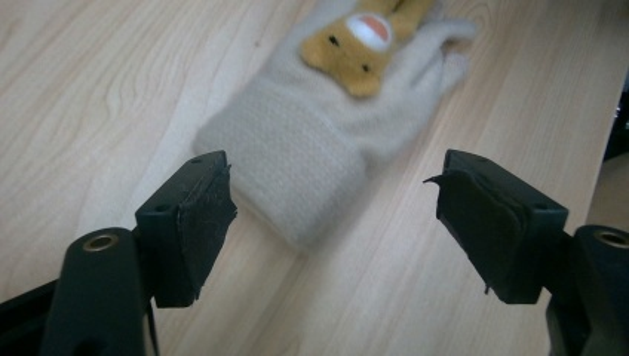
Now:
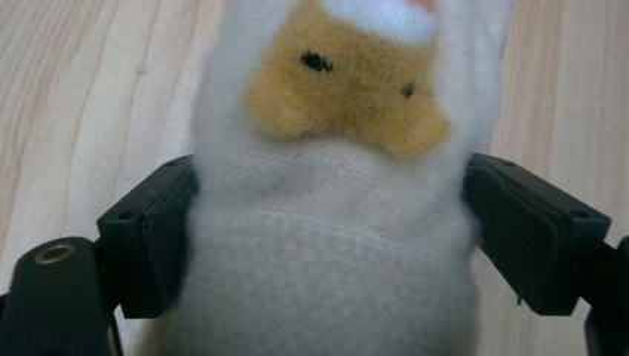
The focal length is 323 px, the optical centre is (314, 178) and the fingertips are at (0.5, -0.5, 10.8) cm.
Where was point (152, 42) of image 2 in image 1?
[267, 30]
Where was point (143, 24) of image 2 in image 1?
[263, 19]
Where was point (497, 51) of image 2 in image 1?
[445, 87]
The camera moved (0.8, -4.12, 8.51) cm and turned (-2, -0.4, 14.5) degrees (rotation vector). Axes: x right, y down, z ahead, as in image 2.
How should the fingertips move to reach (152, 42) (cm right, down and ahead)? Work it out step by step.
Match in image 1: (267, 30)
Lens distortion: small
Corrected for the turn = (267, 30) rotated by (2, 0.4, -14.5) degrees = (231, 33)
Shift in x = 231 − 152 = 79 px
Pixels from centre = 231 − 314 = -83 px
Depth = (focal length × move right − pixels from centre × move ahead) / shift = (323 × 0.8 − (-83) × 8.51) / 79 = (258.4 − (-706.33)) / 79 = 964.73 / 79 = 12.2 cm
Right of the camera = (x − centre x) × depth / focal length = (152 − 314) × 12.2 / 323 = -6.1 cm
Down from the camera = (y − centre y) × depth / focal length = (42 − 178) × 12.2 / 323 = -5.1 cm
Offset = (right, down, depth) − fingertips = (-6.1, -5.1, 12.2) − (0.5, -0.5, 10.8) = (-6.6, -4.6, 1.4) cm
Between the fingers? no
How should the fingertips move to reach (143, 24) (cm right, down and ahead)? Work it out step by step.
Match in image 1: (263, 19)
Lens distortion: small
Corrected for the turn = (263, 19) rotated by (2, 0.4, -14.5) degrees = (224, 23)
Shift in x = 224 − 143 = 81 px
Pixels from centre = 224 − 314 = -90 px
Depth = (focal length × move right − pixels from centre × move ahead) / shift = (323 × 0.8 − (-90) × 8.51) / 81 = (258.4 − (-765.9)) / 81 = 1024.3 / 81 = 12.6 cm
Right of the camera ≈ -6.8 cm
Down from the camera ≈ -6.1 cm
Offset = (right, down, depth) − fingertips = (-6.8, -6.1, 12.6) − (0.5, -0.5, 10.8) = (-7.3, -5.6, 1.8) cm
Between the fingers? no
